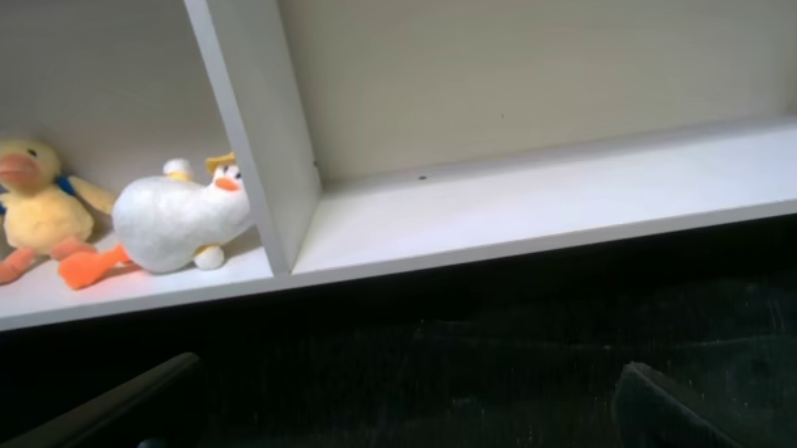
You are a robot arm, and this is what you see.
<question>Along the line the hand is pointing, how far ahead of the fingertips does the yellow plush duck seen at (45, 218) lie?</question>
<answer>roughly 27.2 cm</answer>
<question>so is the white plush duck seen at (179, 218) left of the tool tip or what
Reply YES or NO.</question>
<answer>YES</answer>
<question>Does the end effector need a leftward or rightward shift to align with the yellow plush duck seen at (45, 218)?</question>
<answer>left</answer>
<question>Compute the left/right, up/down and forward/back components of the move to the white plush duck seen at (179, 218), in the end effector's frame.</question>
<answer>18.6 cm to the left; 7.4 cm down; 22.4 cm forward</answer>
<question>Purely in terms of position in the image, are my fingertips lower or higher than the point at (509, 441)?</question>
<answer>higher</answer>
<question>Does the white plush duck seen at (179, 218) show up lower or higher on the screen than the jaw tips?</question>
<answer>higher</answer>
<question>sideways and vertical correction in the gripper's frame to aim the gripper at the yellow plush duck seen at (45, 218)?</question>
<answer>34.3 cm to the left; 10.0 cm down</answer>
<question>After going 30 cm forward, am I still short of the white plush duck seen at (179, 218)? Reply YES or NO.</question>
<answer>NO</answer>
